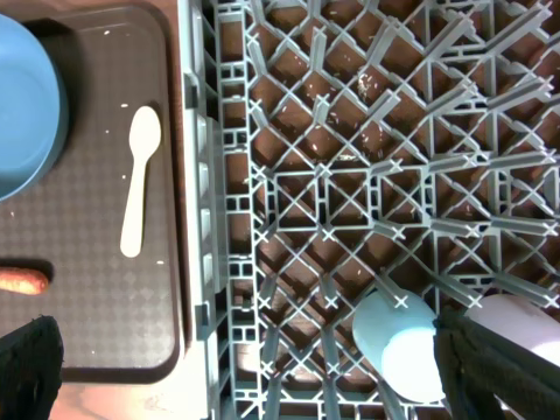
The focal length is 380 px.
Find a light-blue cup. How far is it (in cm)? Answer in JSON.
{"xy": [392, 331], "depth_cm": 28.6}
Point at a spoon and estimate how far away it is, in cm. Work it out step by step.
Pixel: (146, 124)
Edge pixels: (131, 257), (148, 106)
Apparent span = √((148 − 131)² + (257 − 106)²) = 152 px
Actual span ≈ 16.2 cm
Distance = focal length × actual span ÷ apparent span = 380 × 16.2 ÷ 152 = 40.5 cm
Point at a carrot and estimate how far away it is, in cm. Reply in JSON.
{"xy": [22, 280], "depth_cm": 41.5}
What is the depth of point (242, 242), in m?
0.39
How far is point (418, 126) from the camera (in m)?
0.35
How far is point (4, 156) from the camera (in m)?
0.43
